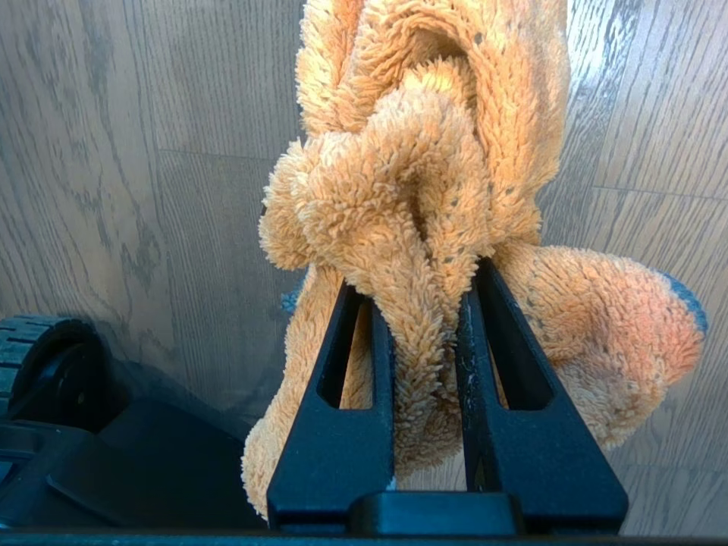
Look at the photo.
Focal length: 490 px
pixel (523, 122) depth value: 101 millimetres
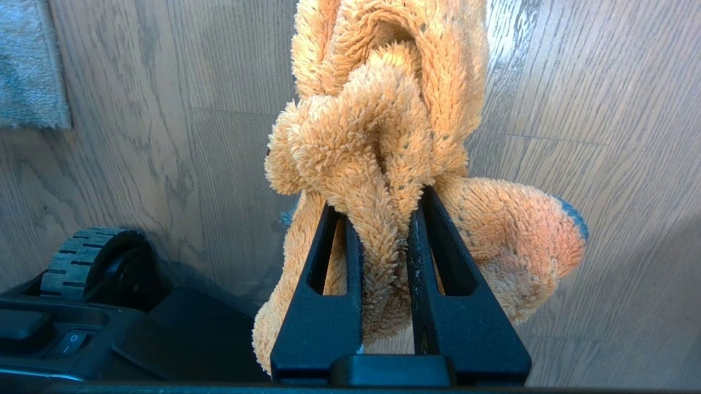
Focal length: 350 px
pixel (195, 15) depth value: 383 millimetres
